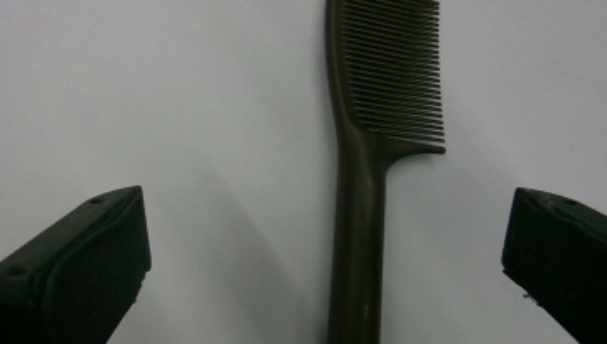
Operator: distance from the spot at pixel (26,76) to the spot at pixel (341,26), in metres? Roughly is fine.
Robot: approx. 0.12 metres
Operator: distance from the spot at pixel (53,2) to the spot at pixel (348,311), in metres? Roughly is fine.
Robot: approx. 0.16 metres
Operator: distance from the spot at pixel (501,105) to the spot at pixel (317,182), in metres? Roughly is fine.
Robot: approx. 0.09 metres
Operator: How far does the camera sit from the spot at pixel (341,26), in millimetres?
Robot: approx. 150 millimetres
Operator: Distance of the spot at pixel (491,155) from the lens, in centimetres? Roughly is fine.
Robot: approx. 16 centimetres
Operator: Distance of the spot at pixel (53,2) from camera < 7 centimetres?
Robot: no
